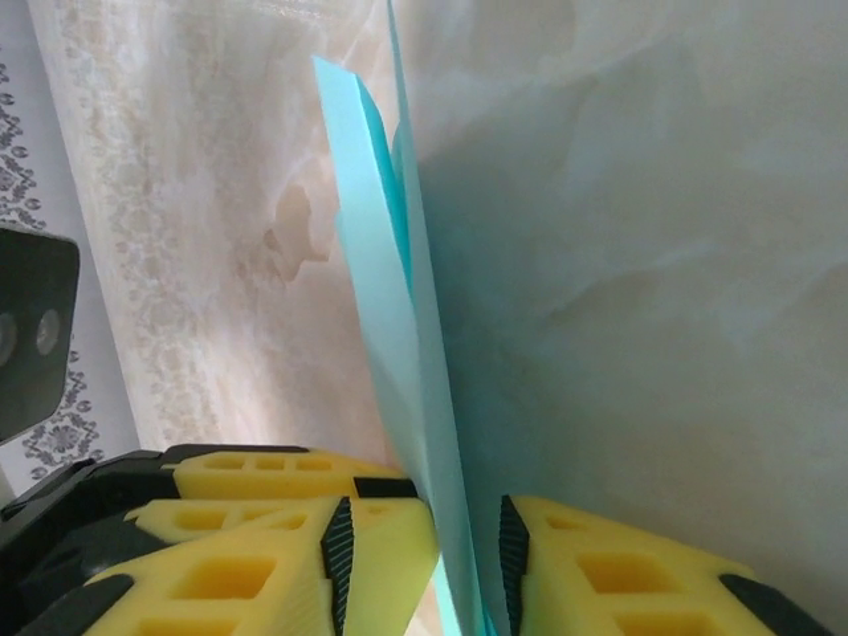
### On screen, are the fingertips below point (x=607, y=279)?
yes

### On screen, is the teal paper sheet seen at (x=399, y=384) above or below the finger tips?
above

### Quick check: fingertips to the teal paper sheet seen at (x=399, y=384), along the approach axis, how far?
4.2 cm

